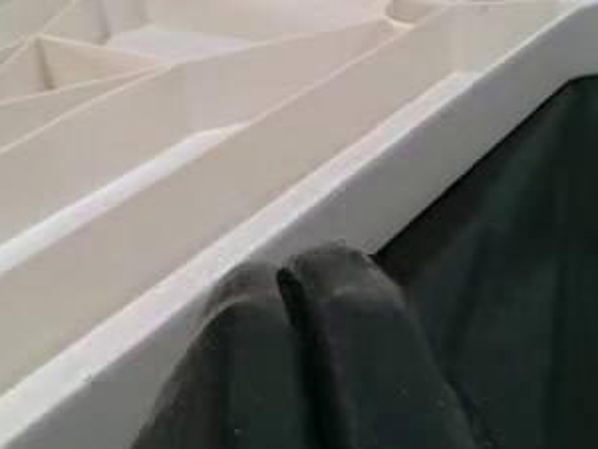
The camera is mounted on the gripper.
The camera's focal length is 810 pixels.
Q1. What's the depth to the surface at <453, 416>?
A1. Approximately 6.4 centimeters.

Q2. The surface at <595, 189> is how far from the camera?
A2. Depth: 26.0 centimeters.

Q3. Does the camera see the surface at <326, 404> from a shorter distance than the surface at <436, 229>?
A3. yes

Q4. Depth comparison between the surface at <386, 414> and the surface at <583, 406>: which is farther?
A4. I'd go with the surface at <583, 406>.

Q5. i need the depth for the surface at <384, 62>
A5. I'd say 28.7 centimeters.

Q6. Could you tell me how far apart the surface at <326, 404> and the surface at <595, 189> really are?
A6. It comes to 21.6 centimeters.

